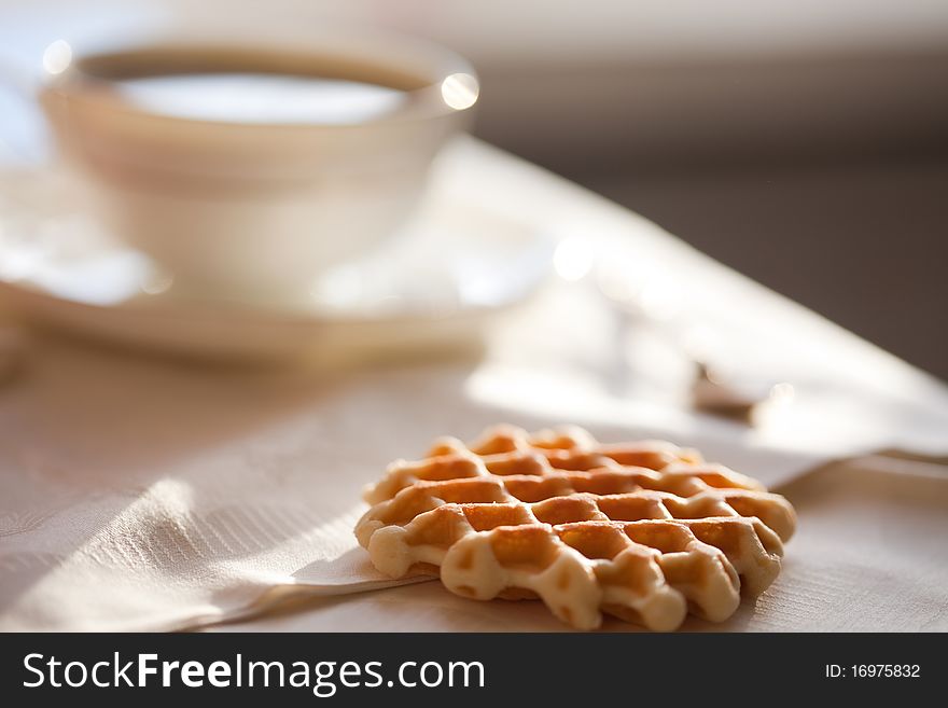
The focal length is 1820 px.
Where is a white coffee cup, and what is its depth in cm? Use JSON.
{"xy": [256, 166], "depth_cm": 38.6}
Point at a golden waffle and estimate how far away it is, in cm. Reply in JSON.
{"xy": [579, 526], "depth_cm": 30.5}
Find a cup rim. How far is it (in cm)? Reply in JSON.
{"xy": [280, 51], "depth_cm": 44.1}
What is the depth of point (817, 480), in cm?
35.3
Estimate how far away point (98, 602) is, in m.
0.29
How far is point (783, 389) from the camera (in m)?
0.40
